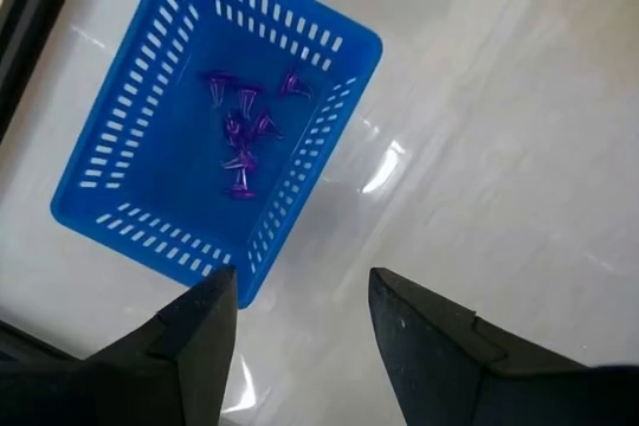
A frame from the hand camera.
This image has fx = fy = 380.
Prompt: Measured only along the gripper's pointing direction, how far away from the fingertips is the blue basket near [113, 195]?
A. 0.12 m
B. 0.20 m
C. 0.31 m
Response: A.

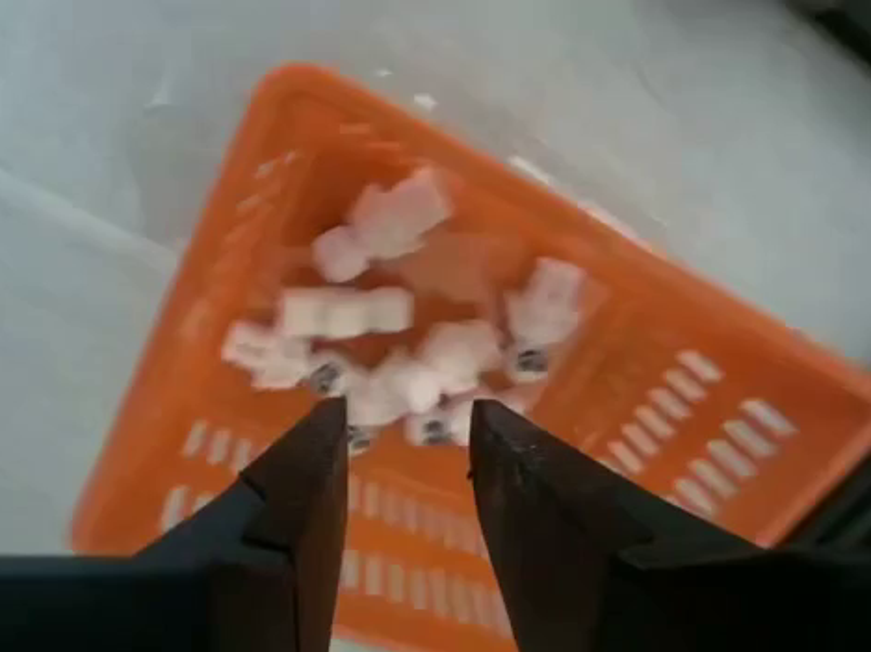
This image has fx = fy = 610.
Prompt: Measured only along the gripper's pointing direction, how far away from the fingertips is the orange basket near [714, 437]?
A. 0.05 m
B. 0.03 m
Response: A.

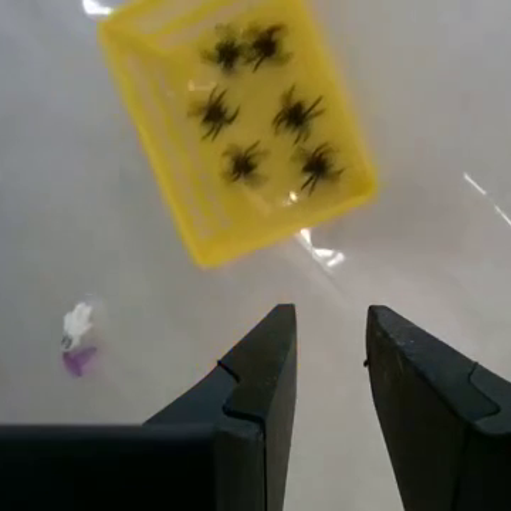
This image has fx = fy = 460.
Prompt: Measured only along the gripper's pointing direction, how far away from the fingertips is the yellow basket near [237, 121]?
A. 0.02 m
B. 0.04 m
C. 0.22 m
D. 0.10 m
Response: C.

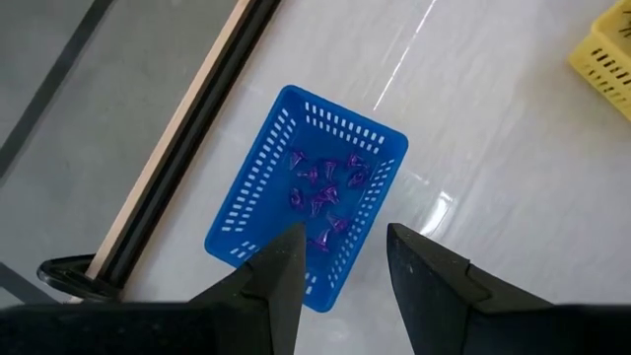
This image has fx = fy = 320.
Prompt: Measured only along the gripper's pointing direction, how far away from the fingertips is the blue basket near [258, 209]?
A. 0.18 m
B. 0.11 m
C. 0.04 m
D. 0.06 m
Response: A.

